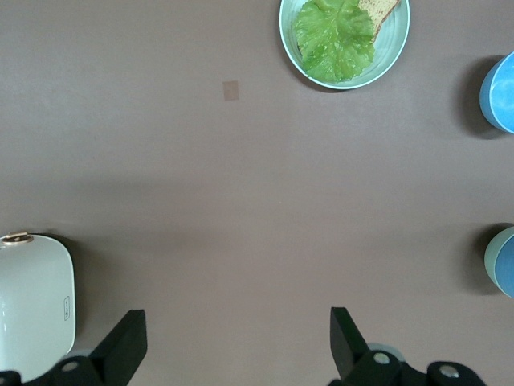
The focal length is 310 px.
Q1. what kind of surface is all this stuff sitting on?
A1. it's all on a plain, smooth greyish-brown surface.

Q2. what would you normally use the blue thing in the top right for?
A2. it looks like a cup or small bowl, so it's normally used for holding drinks or food.

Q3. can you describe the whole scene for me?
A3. a pale green plate with a lettuce leaf and a piece of bread sits at the top of a plain greyish surface, with two blue-toned cups or bowls along the right edge. a rounded white object with a metallic-looking piece on top is at the lower left. two black gripper fingers poke in from the bottom.

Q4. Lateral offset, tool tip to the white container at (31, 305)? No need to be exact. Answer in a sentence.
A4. To line the gripper up with the white container at (31, 305), it needs to move 30 cm left.

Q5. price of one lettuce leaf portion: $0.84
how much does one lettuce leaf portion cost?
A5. one lettuce leaf portion costs $0.84.

